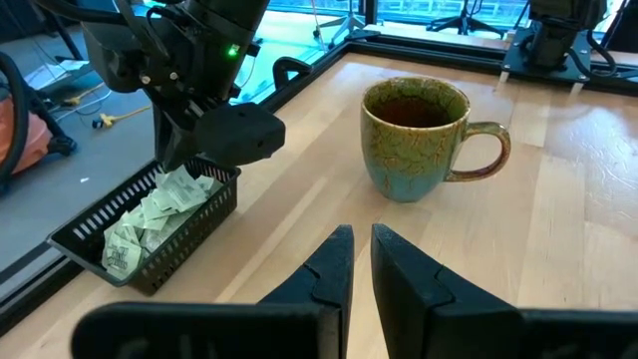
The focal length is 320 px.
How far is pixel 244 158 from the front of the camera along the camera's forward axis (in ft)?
0.815

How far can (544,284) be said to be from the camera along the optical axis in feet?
0.928

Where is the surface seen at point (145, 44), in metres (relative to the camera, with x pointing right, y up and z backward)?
(-0.120, 0.094, -0.217)

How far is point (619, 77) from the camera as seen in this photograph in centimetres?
48.6

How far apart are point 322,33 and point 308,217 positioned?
10.115 feet

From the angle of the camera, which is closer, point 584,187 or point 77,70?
point 584,187

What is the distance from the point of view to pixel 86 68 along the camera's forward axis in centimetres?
265.3

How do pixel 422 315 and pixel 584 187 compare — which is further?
pixel 584 187

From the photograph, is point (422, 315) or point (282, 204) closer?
point (422, 315)

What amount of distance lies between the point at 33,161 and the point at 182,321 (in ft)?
8.107

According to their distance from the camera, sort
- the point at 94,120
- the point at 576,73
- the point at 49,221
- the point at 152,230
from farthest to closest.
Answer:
the point at 94,120 > the point at 49,221 > the point at 576,73 > the point at 152,230

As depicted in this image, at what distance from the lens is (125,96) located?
99.52 inches

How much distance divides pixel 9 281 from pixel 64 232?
151.9cm

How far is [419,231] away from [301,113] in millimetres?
283

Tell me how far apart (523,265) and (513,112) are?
280mm

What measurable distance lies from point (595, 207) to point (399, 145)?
23.6 centimetres

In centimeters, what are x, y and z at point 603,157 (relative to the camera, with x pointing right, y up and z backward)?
(35.0, 3.2, -39.7)

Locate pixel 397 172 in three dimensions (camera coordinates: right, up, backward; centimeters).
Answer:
(7.3, 1.1, -31.6)

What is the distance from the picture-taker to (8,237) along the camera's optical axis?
152.1 cm

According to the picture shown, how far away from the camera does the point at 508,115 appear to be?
477 mm

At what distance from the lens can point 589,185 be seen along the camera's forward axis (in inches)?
14.32

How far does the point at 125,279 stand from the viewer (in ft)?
0.839

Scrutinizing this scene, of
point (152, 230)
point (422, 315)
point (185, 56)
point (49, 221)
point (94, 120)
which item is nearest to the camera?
point (422, 315)
